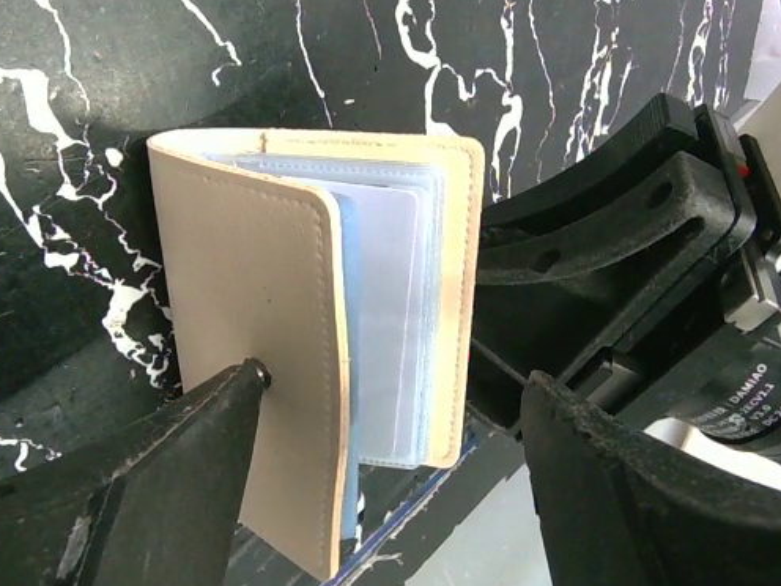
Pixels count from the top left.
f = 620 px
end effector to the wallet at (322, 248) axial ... 0.9 cm
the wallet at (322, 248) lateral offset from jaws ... Left 1.3 cm
